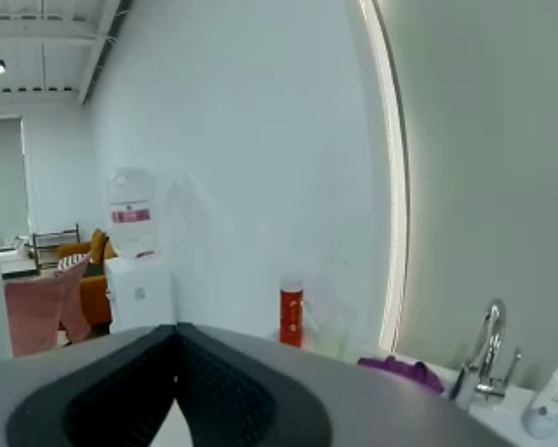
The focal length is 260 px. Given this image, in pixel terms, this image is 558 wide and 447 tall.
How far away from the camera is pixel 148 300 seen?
1.202 meters

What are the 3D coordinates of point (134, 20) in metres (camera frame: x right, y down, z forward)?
(-0.962, -1.560, 1.419)

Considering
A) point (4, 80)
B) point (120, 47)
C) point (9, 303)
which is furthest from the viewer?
point (4, 80)

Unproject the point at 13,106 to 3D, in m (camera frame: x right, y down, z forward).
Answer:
(-3.924, -1.802, 2.352)

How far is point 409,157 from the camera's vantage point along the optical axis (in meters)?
0.694

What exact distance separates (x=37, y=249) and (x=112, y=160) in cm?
220.0

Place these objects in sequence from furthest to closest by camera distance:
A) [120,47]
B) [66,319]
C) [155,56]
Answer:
1. [120,47]
2. [155,56]
3. [66,319]

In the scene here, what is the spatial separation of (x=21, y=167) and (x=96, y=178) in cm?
138.2

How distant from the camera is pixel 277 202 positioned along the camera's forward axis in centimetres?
81.1

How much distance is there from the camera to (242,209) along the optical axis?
36.51 inches

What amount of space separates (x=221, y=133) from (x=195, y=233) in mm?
494

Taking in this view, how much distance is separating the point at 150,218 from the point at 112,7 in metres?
1.807

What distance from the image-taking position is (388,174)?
0.665m

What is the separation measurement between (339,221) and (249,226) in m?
0.340

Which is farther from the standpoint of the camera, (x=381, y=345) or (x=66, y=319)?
(x=66, y=319)

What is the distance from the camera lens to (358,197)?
2.086ft

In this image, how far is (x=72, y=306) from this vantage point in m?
1.193

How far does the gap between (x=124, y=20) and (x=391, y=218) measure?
2487mm

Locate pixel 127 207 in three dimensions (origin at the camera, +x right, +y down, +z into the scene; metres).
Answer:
(-0.711, -0.066, 1.106)

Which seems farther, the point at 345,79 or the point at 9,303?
the point at 9,303

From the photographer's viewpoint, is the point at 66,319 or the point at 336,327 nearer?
the point at 336,327

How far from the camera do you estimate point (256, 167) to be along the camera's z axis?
85.2cm

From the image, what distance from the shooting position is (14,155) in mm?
2515
